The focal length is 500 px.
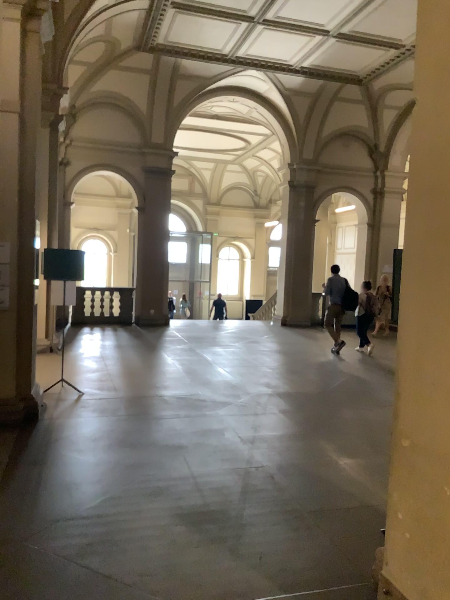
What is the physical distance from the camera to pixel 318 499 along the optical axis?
3.63 m

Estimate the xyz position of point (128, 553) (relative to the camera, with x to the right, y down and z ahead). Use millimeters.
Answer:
(-542, 1480, 2861)

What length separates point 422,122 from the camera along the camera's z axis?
2.22m

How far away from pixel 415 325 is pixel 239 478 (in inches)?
88.1

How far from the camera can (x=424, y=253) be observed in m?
2.21

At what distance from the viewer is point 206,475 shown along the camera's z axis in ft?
13.0

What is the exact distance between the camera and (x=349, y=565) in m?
2.84

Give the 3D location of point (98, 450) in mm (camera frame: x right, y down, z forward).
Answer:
(-1097, 1367, 4383)

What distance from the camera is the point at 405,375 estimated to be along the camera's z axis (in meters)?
2.31

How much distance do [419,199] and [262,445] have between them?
3.05 m

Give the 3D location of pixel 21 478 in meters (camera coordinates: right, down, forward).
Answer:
(-1.51, 1.38, 3.74)

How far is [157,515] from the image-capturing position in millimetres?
3301

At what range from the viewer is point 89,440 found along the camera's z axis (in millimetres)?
4594

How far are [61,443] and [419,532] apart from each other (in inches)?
129

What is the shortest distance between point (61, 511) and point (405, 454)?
2273 millimetres

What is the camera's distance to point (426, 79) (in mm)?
2207
